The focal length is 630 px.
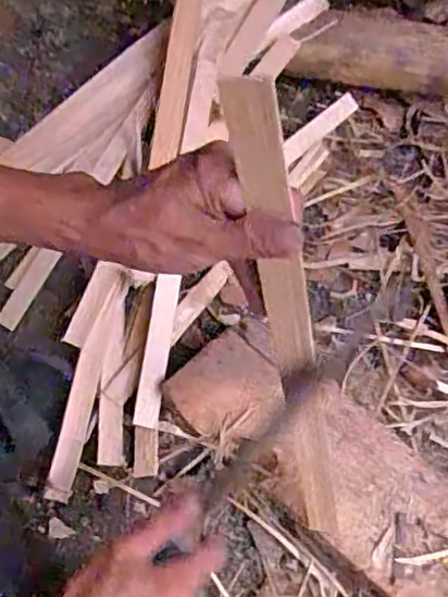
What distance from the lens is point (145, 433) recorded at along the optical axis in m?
0.603

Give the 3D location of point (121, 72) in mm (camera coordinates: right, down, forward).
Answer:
(-112, -238, 740)

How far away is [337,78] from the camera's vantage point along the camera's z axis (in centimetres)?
80.7

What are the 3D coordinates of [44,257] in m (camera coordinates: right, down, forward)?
(-0.188, -0.038, 0.677)

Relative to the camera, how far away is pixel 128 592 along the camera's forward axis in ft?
1.187

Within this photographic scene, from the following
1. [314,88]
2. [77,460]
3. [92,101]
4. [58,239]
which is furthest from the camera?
[314,88]

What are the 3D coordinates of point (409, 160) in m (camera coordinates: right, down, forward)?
(0.222, -0.158, 0.786)

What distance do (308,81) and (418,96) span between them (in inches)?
5.23

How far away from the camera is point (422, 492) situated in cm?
55.0

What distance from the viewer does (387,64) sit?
776 millimetres

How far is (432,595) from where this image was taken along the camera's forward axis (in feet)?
1.660

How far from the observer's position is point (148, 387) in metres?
0.607

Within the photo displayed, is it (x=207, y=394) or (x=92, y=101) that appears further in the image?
(x=92, y=101)

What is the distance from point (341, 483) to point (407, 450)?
0.228 ft

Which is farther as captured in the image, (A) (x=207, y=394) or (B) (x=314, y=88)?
(B) (x=314, y=88)

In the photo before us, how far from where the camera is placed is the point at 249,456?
575mm

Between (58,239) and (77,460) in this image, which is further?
(77,460)

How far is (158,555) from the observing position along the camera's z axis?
37.6cm

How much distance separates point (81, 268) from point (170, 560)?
375 millimetres

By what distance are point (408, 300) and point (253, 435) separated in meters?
0.228

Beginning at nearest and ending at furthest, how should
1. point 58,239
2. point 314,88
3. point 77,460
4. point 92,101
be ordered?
1. point 58,239
2. point 77,460
3. point 92,101
4. point 314,88

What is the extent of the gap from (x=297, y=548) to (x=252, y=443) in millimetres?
108

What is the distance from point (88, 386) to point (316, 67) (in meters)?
0.465
